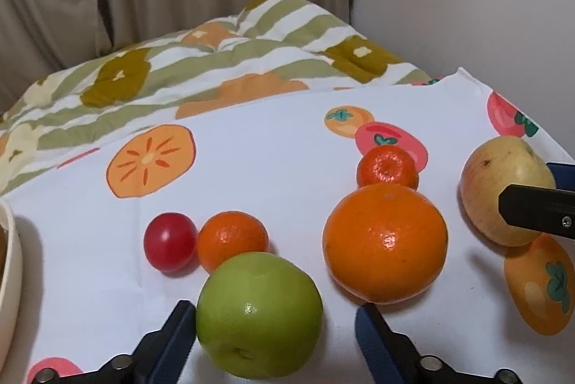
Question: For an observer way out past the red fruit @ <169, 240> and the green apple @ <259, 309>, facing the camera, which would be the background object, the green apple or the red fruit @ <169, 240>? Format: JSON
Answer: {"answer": "the green apple"}

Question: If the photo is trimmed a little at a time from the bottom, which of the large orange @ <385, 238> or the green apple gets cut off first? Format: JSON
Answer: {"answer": "the green apple"}

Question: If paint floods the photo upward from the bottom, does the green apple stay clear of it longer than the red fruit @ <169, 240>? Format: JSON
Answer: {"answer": "no"}

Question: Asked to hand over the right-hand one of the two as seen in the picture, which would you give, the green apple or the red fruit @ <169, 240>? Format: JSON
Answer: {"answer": "the green apple"}

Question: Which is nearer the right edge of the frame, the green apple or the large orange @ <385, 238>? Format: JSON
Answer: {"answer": "the large orange"}

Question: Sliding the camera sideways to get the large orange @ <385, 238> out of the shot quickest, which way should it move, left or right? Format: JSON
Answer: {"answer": "left"}

